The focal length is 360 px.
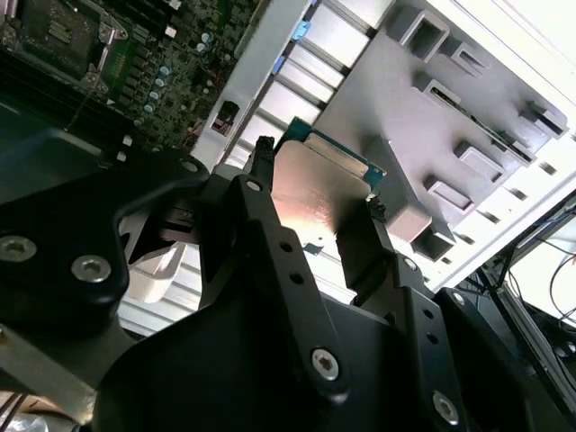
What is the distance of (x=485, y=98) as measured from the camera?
0.348 m

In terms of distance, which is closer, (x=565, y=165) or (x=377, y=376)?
(x=377, y=376)

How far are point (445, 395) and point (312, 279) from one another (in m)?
0.035

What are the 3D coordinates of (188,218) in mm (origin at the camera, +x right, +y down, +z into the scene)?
(-28, 1, 104)

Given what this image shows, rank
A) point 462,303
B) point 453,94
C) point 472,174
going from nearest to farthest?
point 462,303 → point 453,94 → point 472,174

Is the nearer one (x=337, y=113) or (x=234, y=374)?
(x=234, y=374)

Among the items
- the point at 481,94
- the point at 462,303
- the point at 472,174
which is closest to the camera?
the point at 462,303

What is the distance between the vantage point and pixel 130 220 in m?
0.084

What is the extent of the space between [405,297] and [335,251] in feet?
1.233

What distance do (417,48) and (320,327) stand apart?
312 millimetres

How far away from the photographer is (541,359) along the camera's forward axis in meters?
1.093

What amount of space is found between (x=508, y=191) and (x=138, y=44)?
1.384ft

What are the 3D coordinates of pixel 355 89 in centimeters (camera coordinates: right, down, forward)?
(6.7, -12.2, 34.8)

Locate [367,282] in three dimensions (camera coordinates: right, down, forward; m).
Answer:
(0.029, 0.024, 0.127)

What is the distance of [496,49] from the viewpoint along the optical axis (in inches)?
12.82

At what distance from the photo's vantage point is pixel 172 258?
28.9 centimetres

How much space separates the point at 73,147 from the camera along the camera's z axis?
0.357m

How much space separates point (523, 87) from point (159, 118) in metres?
0.355

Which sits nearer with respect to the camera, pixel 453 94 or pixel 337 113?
pixel 453 94

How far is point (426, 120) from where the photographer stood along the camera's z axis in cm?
36.2

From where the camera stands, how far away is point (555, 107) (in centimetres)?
34.7

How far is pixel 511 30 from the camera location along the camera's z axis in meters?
0.318

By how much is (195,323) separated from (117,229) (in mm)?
27
